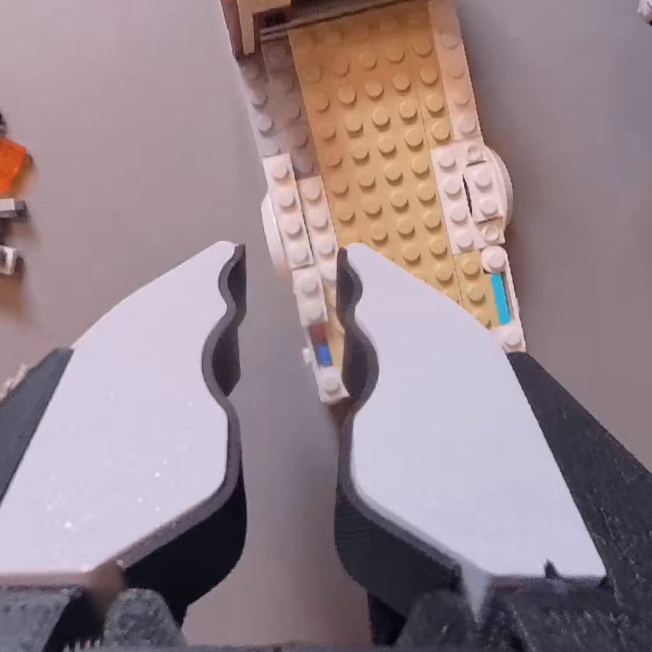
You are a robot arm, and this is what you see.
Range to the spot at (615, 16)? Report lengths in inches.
Depth: 7.4 in.
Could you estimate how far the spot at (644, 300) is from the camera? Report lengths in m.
0.206 m.
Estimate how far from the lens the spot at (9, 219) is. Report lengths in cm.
Roughly 18.0 cm.
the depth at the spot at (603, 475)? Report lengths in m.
About 0.078 m.
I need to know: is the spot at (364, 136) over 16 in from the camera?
nope
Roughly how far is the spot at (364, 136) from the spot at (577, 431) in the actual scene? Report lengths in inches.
The distance is about 4.4 in.
